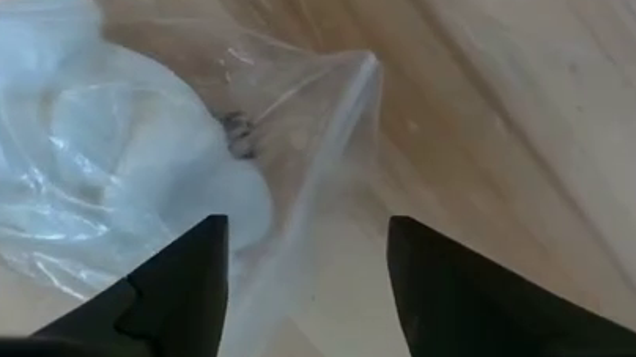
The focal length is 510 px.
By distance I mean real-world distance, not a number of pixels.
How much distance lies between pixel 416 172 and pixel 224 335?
0.075m

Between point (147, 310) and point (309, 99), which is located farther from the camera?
point (309, 99)

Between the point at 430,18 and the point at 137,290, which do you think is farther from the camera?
the point at 430,18

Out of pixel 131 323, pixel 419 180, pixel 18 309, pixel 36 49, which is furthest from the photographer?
pixel 18 309

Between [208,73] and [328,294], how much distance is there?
2.64 inches

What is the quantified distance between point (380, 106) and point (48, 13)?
0.076 meters

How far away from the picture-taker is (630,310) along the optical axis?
0.133 metres

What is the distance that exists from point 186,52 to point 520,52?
0.074 metres

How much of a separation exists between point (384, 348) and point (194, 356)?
0.081m

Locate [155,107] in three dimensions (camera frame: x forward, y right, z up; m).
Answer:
(0.105, -0.035, 0.015)

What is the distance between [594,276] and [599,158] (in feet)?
0.099

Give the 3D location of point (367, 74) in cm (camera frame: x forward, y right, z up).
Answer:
(11.5, 1.1, 2.3)

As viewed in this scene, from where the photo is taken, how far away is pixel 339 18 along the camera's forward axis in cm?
11.1

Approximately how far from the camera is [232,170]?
115mm

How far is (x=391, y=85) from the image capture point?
0.116 meters

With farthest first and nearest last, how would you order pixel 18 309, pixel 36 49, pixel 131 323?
1. pixel 18 309
2. pixel 36 49
3. pixel 131 323

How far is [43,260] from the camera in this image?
0.123 metres

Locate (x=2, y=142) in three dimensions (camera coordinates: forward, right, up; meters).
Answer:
(0.105, -0.070, 0.008)

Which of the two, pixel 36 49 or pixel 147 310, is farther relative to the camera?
pixel 36 49

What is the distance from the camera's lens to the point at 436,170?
12.3 cm

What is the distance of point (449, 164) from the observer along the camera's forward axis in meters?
0.122

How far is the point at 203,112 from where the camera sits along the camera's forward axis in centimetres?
11.0

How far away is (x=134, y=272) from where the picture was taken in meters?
0.075
